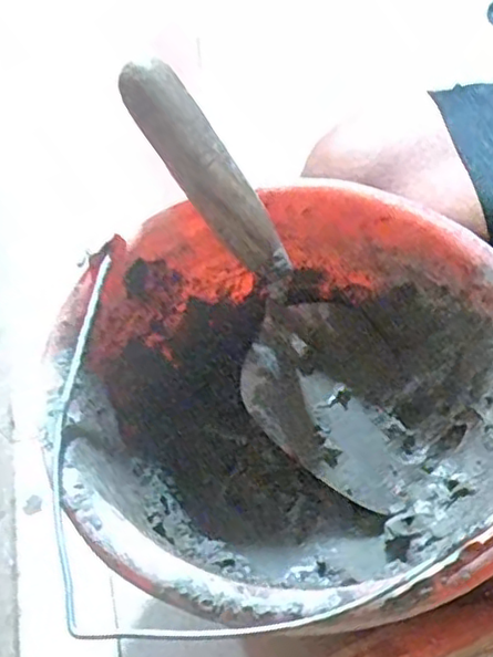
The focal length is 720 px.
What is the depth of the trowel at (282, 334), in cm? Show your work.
Edge pixels: (129, 64), (369, 510)
Actual size ≈ 27.5 cm
Size in pixels = sqrt((369 - 129)^2 + (510 - 64)^2) = 506 px
Depth = focal length * actual size / size in pixels = 720 * 27.5 / 506 = 39.1 cm
